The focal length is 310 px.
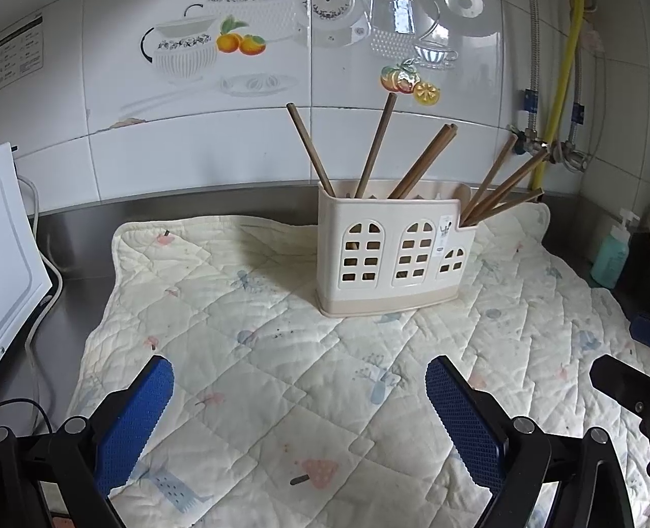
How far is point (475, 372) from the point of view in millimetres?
287

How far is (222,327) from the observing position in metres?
0.332

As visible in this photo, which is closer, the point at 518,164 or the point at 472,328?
the point at 472,328

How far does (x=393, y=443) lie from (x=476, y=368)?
130 mm

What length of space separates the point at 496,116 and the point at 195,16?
495 mm

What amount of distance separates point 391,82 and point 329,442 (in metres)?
0.451

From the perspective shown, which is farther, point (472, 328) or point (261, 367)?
point (472, 328)

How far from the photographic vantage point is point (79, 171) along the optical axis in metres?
0.355

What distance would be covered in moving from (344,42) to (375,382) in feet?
1.383

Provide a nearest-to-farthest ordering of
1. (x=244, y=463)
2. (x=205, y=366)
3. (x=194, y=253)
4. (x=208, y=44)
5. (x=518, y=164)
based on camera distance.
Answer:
1. (x=244, y=463)
2. (x=205, y=366)
3. (x=208, y=44)
4. (x=194, y=253)
5. (x=518, y=164)

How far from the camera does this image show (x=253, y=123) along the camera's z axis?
390mm

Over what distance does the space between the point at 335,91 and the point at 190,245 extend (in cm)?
29.8

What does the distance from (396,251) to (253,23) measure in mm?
346

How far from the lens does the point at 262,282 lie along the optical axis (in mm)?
410

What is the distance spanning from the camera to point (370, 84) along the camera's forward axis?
15.42 inches

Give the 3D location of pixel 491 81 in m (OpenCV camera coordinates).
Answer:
(0.288, -0.306, 0.410)

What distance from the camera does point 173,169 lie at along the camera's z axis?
0.397 m

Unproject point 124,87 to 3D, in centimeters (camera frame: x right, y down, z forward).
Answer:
(-27.0, -24.8, 31.6)

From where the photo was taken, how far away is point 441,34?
0.361 meters

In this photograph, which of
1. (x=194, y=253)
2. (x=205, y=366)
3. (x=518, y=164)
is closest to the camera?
(x=205, y=366)

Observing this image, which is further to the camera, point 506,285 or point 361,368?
point 506,285

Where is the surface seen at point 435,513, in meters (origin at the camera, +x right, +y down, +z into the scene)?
(0.087, 0.183, 0.167)

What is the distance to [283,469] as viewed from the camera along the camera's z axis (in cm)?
19.8
